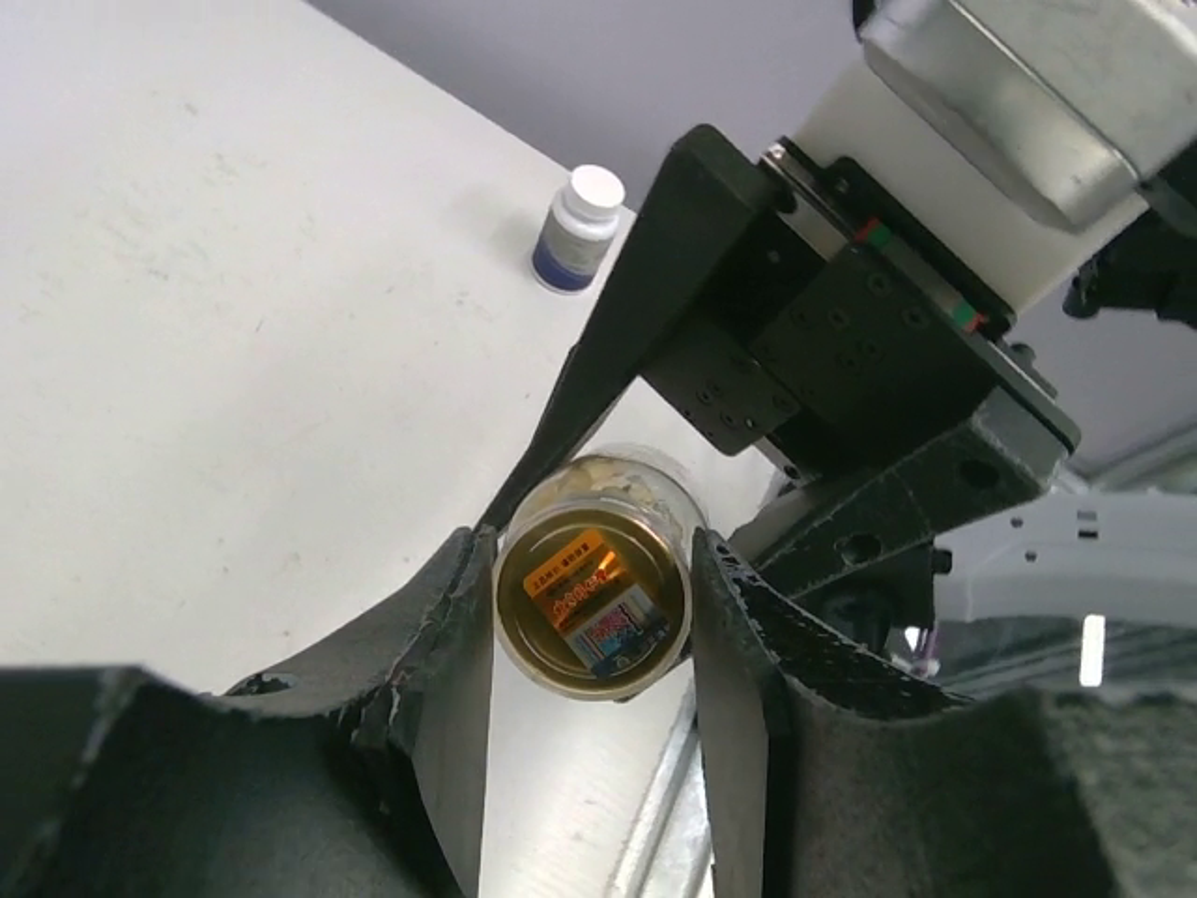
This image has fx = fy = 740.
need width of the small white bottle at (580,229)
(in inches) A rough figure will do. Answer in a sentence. From the image, the width of the small white bottle at (580,229) is estimated at 2 in.
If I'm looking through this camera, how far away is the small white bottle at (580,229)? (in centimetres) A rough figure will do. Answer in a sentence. The small white bottle at (580,229) lies at roughly 50 cm from the camera.
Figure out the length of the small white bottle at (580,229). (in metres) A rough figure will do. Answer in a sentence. From one end to the other, the small white bottle at (580,229) is roughly 0.09 m.
